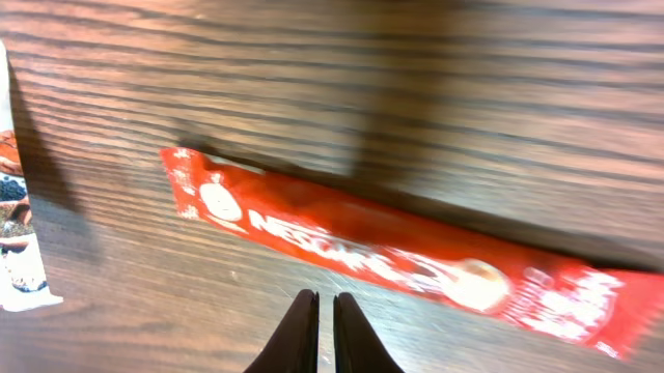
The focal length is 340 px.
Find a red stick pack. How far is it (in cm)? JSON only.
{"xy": [494, 278], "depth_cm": 10.0}
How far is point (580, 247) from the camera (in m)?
0.10
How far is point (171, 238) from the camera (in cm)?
14.1
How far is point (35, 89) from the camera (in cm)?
12.0
